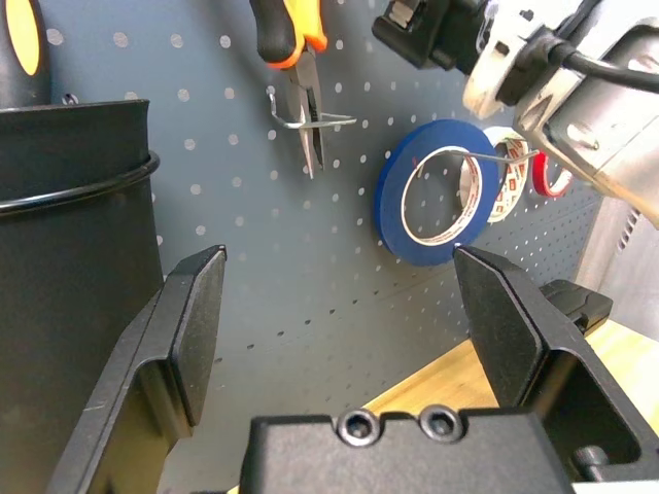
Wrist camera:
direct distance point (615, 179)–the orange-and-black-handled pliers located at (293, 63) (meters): 0.140
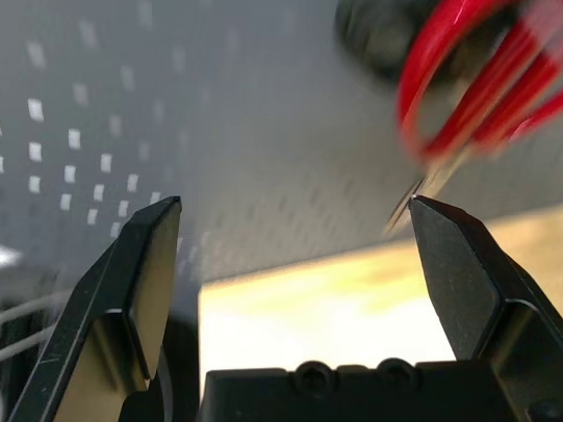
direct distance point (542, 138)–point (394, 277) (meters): 0.170
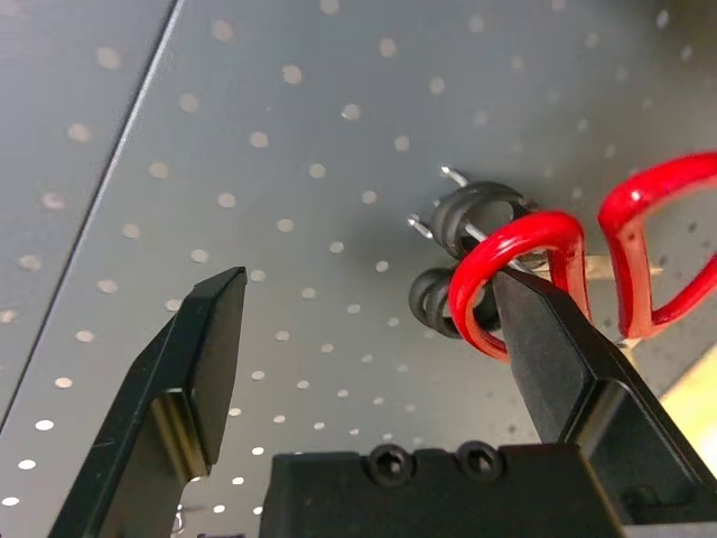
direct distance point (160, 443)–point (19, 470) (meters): 0.166
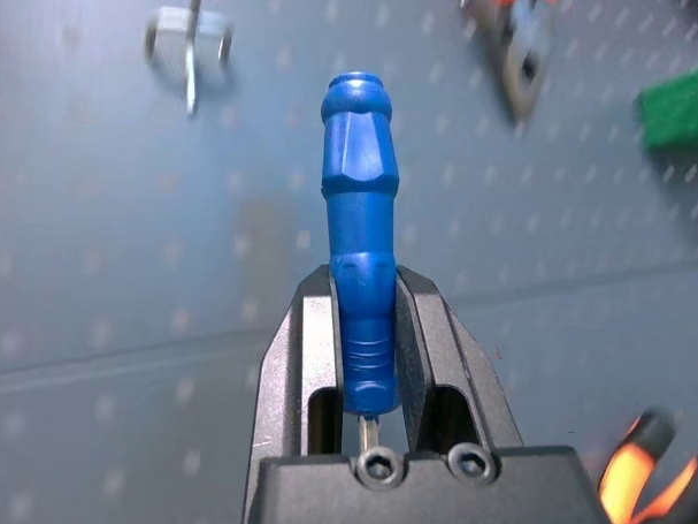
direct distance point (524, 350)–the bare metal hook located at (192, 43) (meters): 0.201
